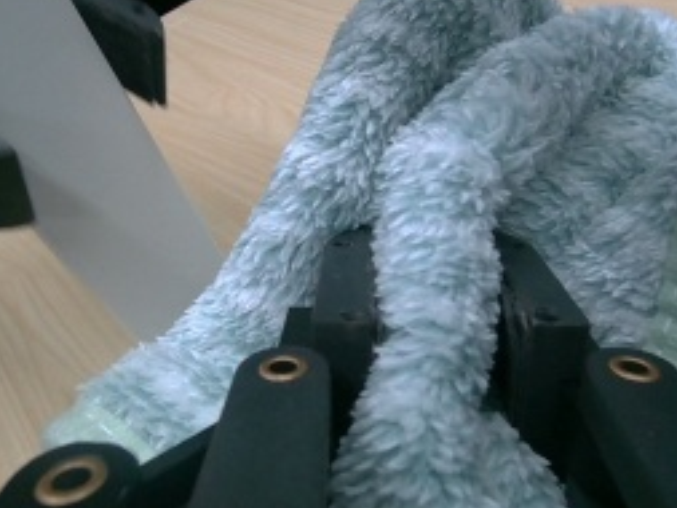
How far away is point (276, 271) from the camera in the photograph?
0.110 metres

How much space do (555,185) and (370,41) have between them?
4.6 cm

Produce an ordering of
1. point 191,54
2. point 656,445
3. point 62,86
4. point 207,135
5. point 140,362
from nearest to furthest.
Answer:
1. point 656,445
2. point 140,362
3. point 62,86
4. point 207,135
5. point 191,54

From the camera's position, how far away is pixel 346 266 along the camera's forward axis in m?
0.094

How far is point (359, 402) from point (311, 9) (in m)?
0.435

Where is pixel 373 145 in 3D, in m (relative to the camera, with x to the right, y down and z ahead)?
(0.007, -0.021, 0.110)

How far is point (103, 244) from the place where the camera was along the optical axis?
0.520ft

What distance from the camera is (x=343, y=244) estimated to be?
10.7 centimetres

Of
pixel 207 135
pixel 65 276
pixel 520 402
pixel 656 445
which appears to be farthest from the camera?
pixel 207 135

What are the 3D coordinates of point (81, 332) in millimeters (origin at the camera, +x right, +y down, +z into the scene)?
(-117, 36, 274)

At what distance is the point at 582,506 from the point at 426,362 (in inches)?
1.05

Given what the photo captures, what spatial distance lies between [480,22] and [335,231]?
5.3cm

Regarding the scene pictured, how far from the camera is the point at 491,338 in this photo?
0.086 m

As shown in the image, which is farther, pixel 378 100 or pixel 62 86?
pixel 62 86

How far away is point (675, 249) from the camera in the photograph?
9.3 centimetres

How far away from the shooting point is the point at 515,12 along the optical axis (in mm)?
122

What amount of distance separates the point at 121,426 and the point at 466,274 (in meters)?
0.059

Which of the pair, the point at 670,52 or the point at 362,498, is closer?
the point at 362,498

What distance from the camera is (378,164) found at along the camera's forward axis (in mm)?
111

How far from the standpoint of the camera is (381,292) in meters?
0.090

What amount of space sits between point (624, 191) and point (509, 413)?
1.99 inches

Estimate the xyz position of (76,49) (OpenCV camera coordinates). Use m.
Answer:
(-0.058, -0.046, 0.131)

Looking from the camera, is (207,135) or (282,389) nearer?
(282,389)
